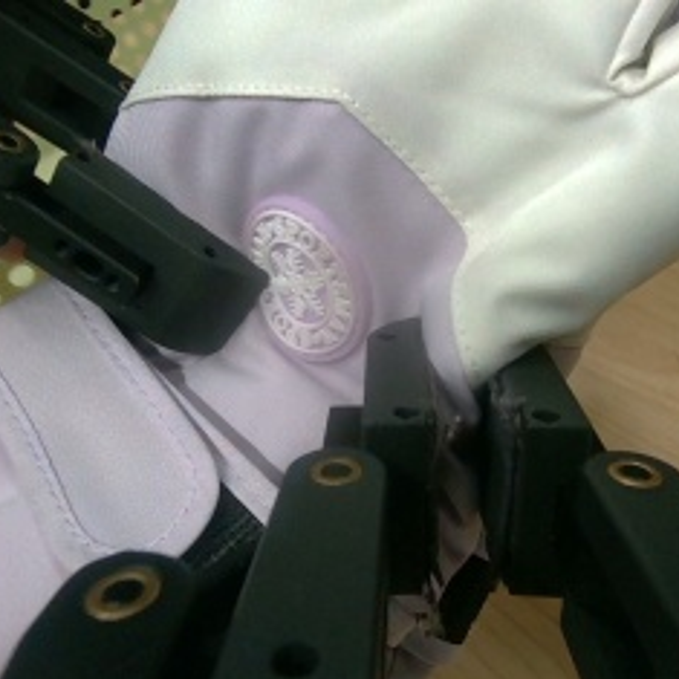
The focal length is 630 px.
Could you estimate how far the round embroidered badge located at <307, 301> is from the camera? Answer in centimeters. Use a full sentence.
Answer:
Looking through the camera, the round embroidered badge located at <307, 301> is about 10.3 centimeters away.
